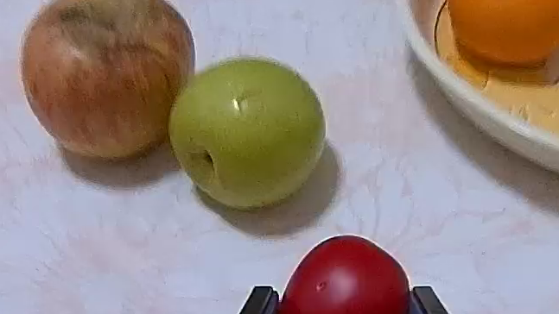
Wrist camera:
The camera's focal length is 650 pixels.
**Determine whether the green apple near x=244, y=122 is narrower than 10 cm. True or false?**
True.

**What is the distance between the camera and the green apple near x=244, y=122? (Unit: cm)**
21.1 cm.

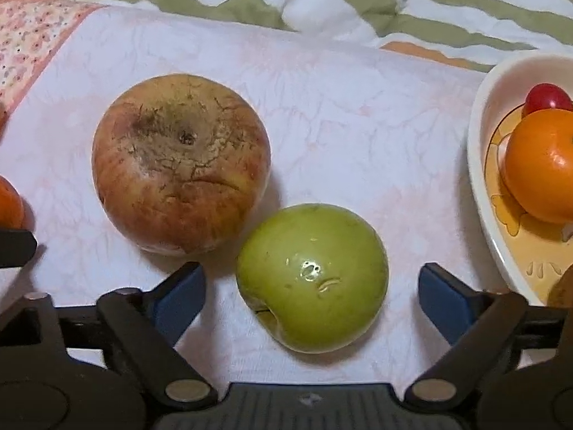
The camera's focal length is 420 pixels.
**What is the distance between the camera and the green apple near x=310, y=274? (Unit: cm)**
13.1 cm.

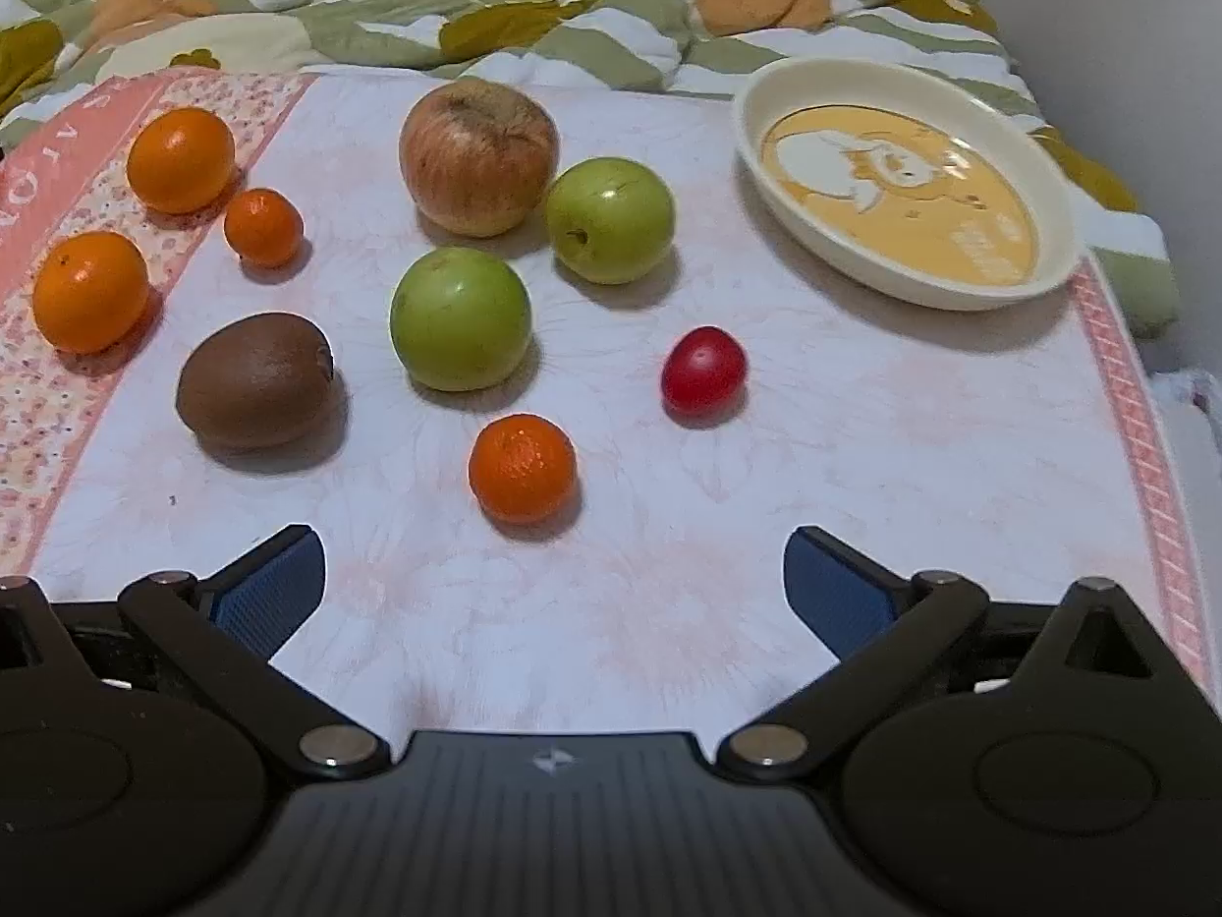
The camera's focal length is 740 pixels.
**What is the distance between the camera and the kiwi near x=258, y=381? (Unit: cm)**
23.9 cm.

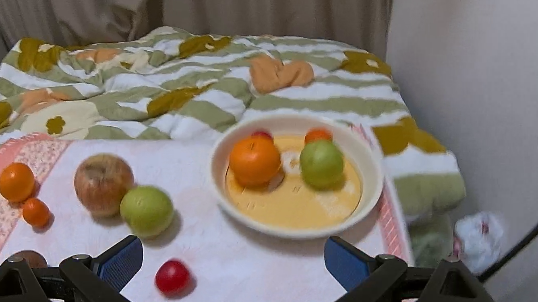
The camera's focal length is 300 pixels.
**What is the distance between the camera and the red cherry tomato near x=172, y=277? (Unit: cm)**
24.8 cm.

